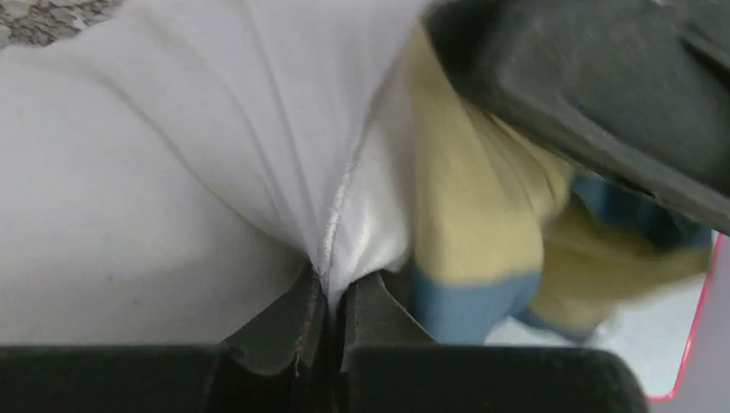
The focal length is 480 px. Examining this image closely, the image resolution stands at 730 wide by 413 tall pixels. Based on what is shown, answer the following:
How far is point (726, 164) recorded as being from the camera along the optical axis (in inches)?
3.98

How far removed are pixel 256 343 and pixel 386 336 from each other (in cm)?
2.1

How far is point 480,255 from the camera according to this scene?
12.1cm

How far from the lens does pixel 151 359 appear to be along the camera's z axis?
3.3cm

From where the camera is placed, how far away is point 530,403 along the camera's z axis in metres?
0.031

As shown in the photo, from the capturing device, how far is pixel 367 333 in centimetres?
8.2

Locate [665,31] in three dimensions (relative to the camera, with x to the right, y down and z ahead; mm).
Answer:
(60, -35, 95)

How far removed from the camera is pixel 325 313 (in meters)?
0.093

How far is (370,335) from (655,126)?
0.236ft

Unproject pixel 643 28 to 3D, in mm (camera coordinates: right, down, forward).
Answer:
(55, -35, 93)

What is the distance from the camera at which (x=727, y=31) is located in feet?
0.322

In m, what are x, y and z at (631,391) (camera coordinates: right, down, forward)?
(0.018, 0.012, 0.032)

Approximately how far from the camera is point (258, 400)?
0.045 meters

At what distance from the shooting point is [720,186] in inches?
3.98
